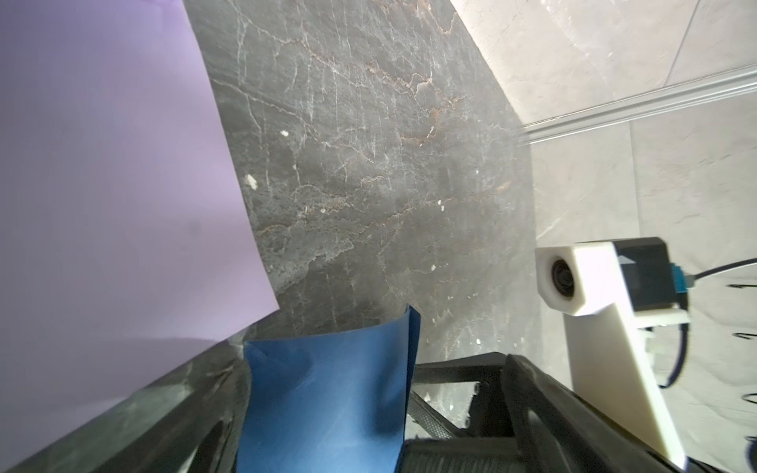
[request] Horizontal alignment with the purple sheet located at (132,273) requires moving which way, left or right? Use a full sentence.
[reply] In the photo, the purple sheet is found to the left of the gripper.
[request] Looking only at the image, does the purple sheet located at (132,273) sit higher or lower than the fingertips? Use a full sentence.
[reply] In the image, the purple sheet located at (132,273) appears higher than the fingertips.
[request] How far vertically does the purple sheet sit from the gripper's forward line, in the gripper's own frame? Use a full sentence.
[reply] The gripper's vertical error to the purple sheet, expressed in its own frame, is 4.3 centimeters up.
